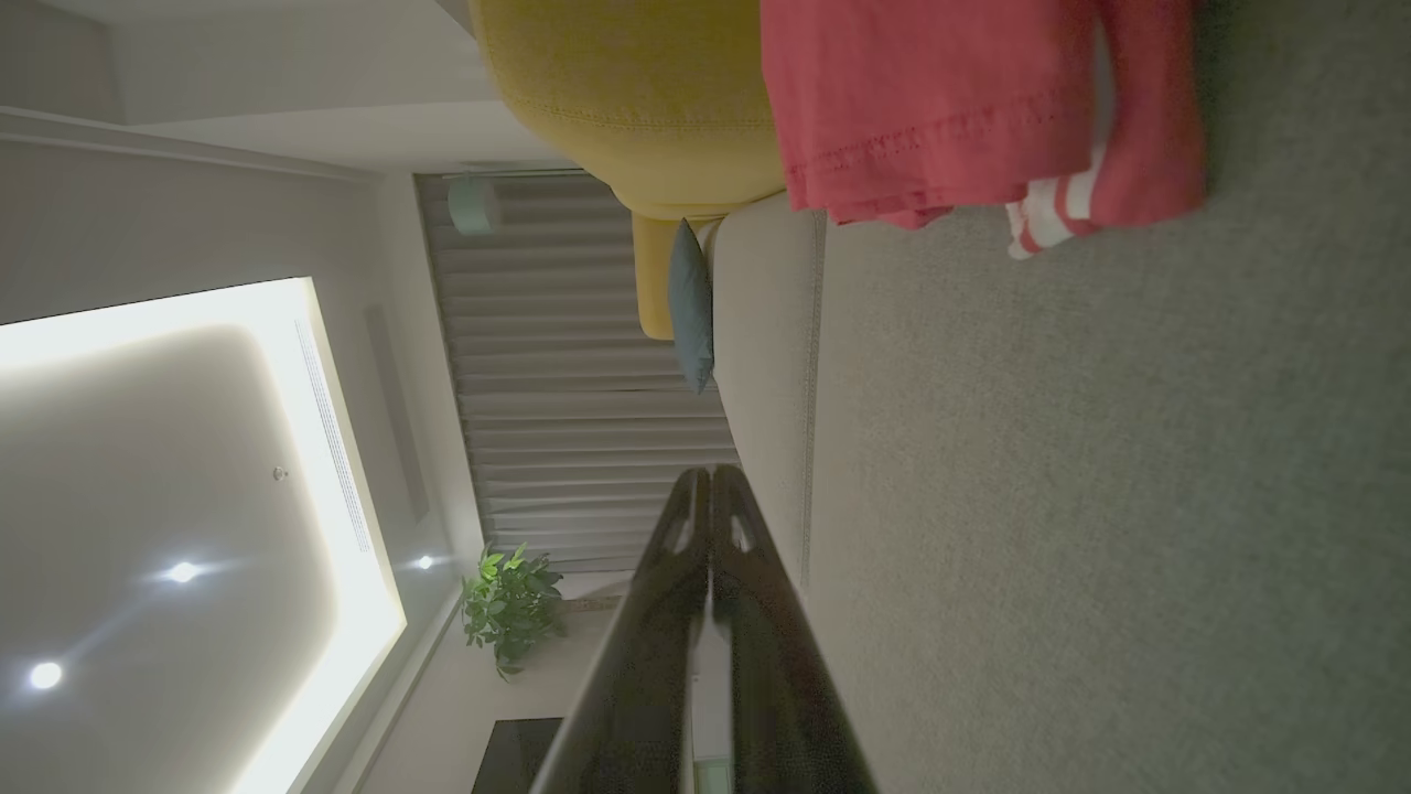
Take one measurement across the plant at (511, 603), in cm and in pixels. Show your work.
True size: about 71.2 cm
Endpoints: (467, 640), (551, 572)
Size in the image = sqrt((551 - 467)^2 + (640 - 572)^2) = 108 px
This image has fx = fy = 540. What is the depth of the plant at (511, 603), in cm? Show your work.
Depth = focal length * true size / size in the image = 540 * 71.2 / 108 = 356.0 cm
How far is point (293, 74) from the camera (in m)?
1.554
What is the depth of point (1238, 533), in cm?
11.2
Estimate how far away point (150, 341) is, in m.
1.983
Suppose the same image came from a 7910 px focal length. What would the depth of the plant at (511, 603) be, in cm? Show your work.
Depth = focal length * true size / size in the image = 7910 * 71.2 / 108 = 5214.7 cm
